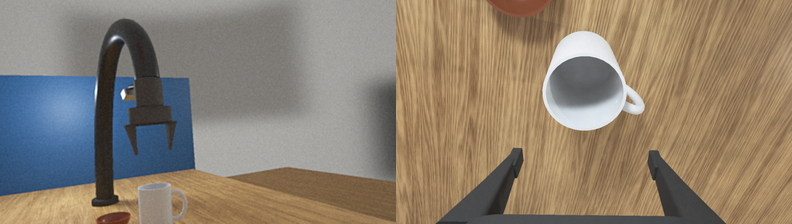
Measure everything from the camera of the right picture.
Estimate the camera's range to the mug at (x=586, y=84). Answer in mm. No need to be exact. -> about 345 millimeters
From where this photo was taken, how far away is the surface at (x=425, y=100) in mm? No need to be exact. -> about 349 millimeters
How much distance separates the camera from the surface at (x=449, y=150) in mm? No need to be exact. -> about 386 millimeters
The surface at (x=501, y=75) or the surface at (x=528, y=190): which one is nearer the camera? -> the surface at (x=501, y=75)
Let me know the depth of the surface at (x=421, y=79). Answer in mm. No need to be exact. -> about 337 millimeters
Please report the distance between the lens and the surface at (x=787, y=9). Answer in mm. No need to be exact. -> about 317 millimeters
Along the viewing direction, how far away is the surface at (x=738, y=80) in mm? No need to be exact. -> about 357 millimeters
